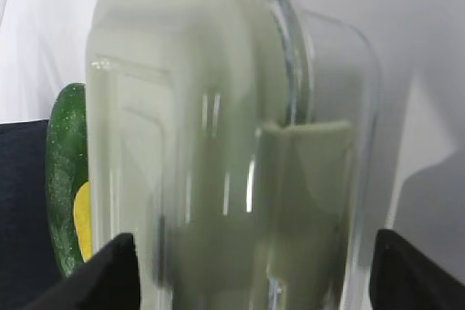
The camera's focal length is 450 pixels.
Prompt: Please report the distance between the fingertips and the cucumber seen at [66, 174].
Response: 222mm

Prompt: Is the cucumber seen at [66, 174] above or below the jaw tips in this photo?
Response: above

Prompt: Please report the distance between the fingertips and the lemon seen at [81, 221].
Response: 162mm

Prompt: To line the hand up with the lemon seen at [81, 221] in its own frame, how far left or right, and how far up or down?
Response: 93mm to the left; 58mm down

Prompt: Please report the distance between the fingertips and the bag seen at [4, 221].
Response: 324mm

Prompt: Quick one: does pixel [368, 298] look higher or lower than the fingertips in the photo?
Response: lower

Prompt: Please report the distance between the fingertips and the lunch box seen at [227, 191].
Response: 37mm

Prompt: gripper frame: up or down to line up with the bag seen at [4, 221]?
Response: down

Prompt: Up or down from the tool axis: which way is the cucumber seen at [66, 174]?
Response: down

